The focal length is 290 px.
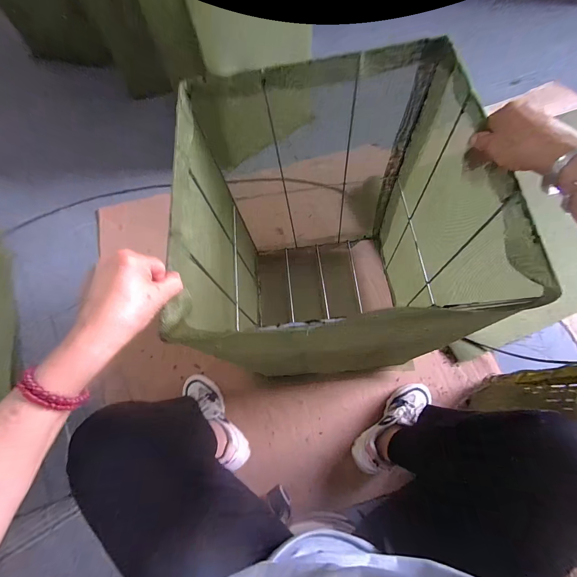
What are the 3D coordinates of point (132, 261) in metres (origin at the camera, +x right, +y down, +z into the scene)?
(-0.150, -0.026, 0.278)

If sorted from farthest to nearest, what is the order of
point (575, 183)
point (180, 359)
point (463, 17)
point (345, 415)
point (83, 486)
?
1. point (463, 17)
2. point (180, 359)
3. point (345, 415)
4. point (83, 486)
5. point (575, 183)

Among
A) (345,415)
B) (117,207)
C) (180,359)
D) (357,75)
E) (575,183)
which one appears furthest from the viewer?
(117,207)

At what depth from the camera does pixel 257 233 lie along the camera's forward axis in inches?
37.48

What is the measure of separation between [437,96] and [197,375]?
811mm

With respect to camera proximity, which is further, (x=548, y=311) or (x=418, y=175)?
(x=548, y=311)

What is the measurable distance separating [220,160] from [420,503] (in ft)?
3.787

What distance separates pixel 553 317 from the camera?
0.826 m

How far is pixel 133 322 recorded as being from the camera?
269 mm

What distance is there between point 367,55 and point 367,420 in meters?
0.774

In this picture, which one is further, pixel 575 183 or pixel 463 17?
pixel 463 17

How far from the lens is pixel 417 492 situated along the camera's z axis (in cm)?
51.8

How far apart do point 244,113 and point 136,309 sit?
976 millimetres

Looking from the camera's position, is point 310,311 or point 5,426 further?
point 310,311

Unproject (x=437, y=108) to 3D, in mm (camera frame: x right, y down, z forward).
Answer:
(241, -291, 468)

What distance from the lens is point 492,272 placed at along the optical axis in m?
0.393

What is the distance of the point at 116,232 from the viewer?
105.0cm

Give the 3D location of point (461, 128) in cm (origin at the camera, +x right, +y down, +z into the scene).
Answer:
(24.3, -22.5, 40.8)

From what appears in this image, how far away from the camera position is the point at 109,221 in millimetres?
1043

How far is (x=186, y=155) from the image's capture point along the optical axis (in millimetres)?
429

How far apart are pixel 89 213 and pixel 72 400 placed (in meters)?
1.258

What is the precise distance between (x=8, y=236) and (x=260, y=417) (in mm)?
1088

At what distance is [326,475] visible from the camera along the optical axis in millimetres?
732
